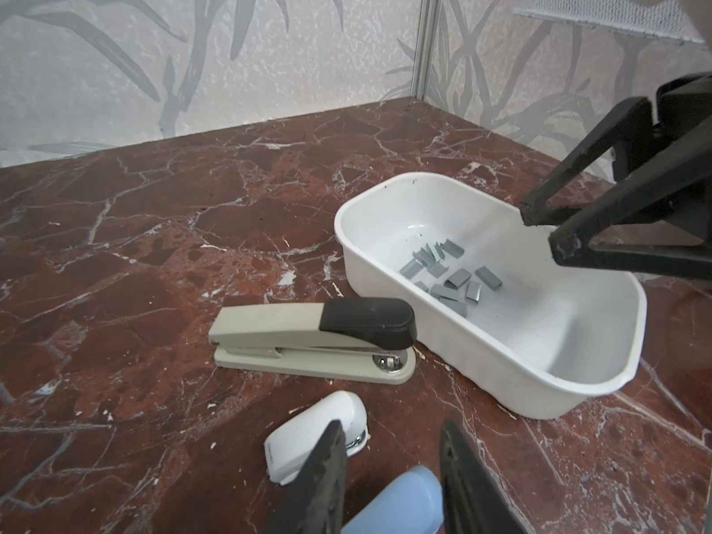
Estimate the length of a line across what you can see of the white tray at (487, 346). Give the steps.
Real size ≈ 24.2 cm
Edge pixels: (341, 205), (632, 379)
Apparent size = sqrt((632 - 341)^2 + (379 - 205)^2) = 339 px
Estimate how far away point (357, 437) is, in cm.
18.1
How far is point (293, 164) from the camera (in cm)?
45.8
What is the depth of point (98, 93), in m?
0.427
